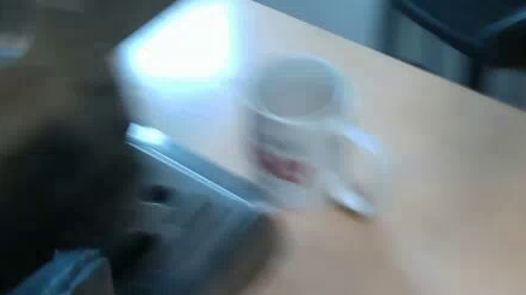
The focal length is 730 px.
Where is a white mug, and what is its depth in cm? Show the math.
Position in the image: (299, 100)
Edge pixels: (318, 58), (318, 200)
Span in the image = 200 − 58 = 142 px
True span ≈ 11.4 cm
Depth = focal length × true span ÷ span in the image = 730 × 11.4 ÷ 142 = 58.6 cm
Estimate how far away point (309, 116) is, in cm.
59.7
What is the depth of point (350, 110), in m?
0.674
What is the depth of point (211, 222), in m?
0.492
